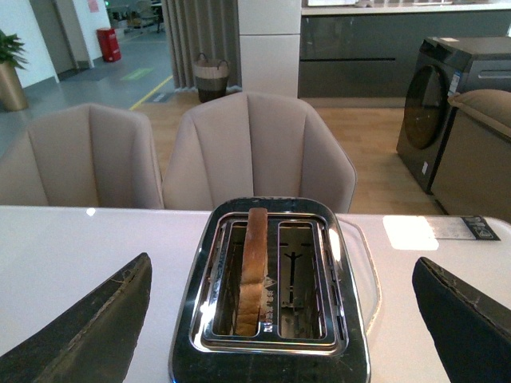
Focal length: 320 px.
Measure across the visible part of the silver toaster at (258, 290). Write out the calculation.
True span ≈ 15.4 cm
Edges: (184, 290), (356, 290)
Span in pixels = 356 - 184 = 172 px
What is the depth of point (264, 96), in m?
0.867
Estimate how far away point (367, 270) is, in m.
0.549
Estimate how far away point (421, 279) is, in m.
0.096
